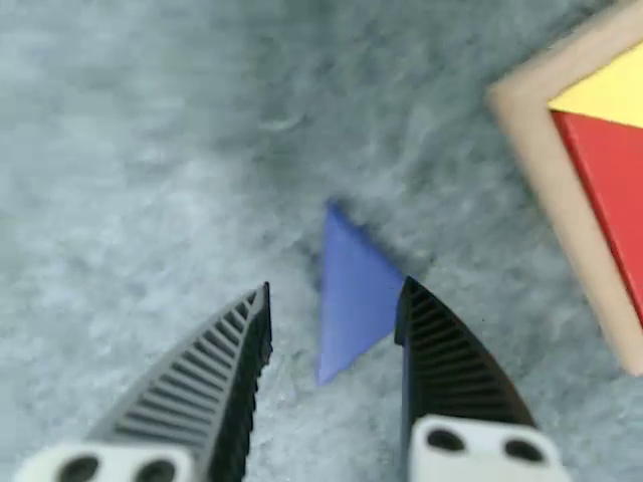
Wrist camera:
The distance between the lens and the point at 567,176 is 13.2 cm.
From the point at 101,210 to the point at 567,176 it is 14.0 cm.
Going straight from the point at 72,198 to the point at 596,193 covers 15.8 cm.
The distance between the camera and the point at 596,193 comes out to 13.4 cm.
The depth of the point at 58,59 is 12.3 cm.
